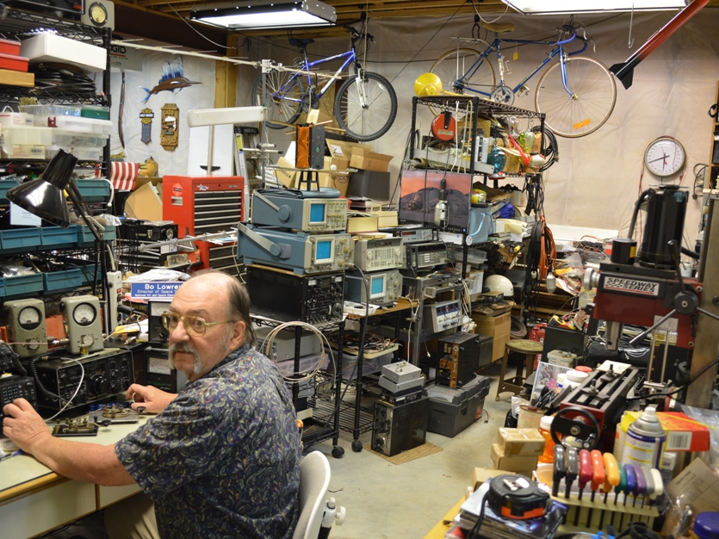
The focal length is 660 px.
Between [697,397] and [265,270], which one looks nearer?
[697,397]

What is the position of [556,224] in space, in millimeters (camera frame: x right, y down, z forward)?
(2122, -487, 7194)

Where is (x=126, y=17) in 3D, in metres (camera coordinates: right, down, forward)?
(-2.60, -2.81, 7.29)

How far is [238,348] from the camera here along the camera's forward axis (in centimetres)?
196

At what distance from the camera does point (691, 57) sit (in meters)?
6.45

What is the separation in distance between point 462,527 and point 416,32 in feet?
23.0

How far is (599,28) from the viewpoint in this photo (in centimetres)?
675

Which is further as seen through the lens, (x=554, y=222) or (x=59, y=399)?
(x=554, y=222)

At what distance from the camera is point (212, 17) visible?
603 cm

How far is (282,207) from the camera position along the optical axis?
3.78 metres

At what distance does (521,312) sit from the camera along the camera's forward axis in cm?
650

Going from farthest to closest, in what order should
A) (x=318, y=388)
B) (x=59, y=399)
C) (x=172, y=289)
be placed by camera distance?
1. (x=318, y=388)
2. (x=172, y=289)
3. (x=59, y=399)

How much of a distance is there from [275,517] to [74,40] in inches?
80.3

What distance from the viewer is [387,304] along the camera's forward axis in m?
4.45

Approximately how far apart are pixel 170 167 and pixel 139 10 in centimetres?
187

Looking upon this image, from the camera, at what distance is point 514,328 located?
6.41m

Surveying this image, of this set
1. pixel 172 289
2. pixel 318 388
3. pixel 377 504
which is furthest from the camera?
pixel 318 388

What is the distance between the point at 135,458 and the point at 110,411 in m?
0.73

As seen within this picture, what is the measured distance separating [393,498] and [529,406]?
1807 millimetres

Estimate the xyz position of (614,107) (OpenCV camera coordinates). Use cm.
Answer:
(257, -164, 677)

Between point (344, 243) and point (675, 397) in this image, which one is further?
point (344, 243)

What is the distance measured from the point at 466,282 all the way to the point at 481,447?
141 centimetres

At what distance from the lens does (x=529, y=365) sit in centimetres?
535
